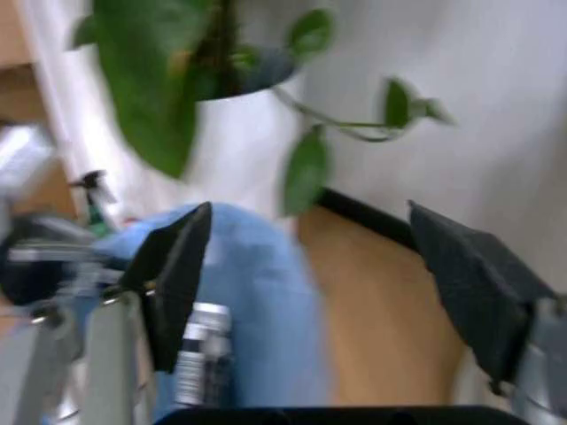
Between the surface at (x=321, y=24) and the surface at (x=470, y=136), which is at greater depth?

surface at (x=470, y=136)

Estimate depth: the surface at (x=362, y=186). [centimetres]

89.9

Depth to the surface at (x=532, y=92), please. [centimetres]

57.3

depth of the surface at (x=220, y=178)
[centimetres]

51.9

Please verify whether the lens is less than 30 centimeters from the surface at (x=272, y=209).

No.

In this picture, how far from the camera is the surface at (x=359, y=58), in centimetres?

77.5

